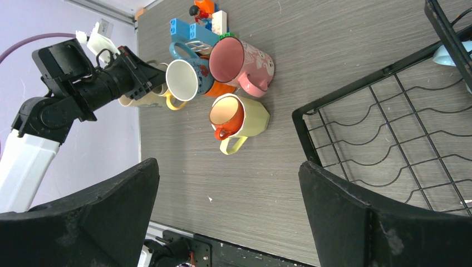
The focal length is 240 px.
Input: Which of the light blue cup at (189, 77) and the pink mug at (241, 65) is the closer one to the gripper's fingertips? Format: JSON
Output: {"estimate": "pink mug"}
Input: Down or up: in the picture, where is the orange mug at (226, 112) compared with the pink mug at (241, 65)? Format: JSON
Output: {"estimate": "down"}
